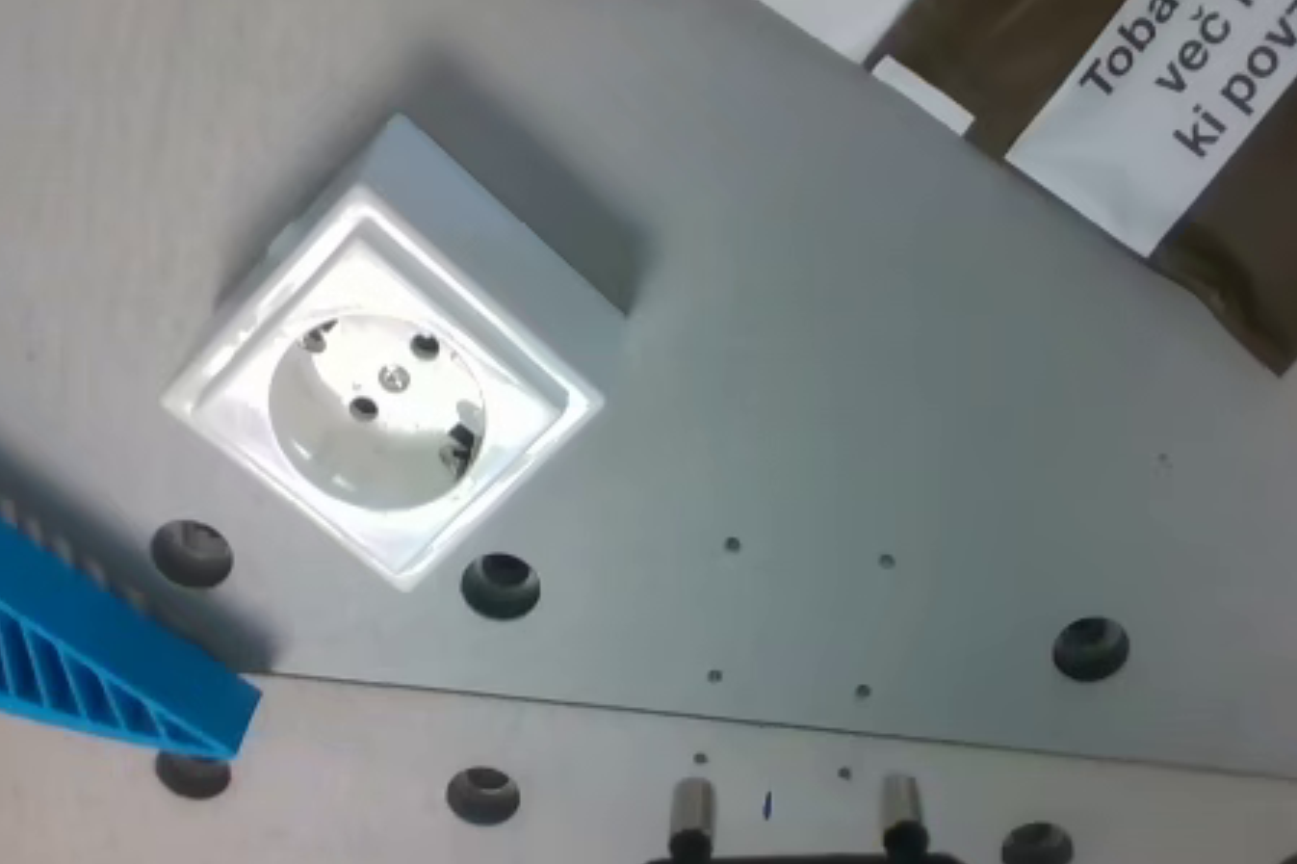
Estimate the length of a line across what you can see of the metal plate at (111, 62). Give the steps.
Physical span ≈ 15.5 cm
Edges: (714, 710), (785, 23)
Apparent span = √((785 − 714)² + (710 − 23)²) = 691 px
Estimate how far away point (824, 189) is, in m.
0.363
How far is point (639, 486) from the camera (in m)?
0.393
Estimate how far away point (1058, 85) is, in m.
0.348
